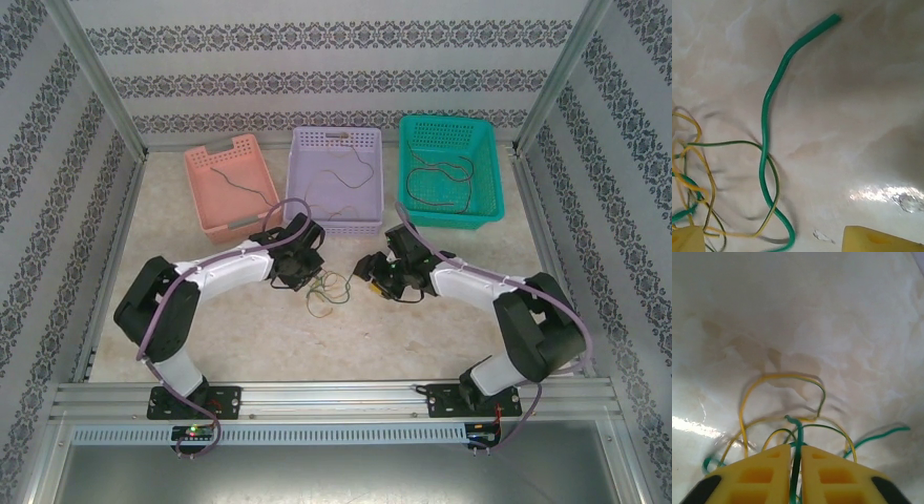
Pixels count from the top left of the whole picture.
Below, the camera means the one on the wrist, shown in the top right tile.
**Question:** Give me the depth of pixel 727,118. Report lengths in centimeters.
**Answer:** around 15.3 centimeters

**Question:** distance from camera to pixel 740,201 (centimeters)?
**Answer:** around 17.2 centimeters

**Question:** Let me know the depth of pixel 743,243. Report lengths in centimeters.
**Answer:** around 18.6 centimeters

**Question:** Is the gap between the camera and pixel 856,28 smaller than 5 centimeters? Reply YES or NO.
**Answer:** NO

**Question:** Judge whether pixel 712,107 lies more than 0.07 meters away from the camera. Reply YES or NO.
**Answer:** YES

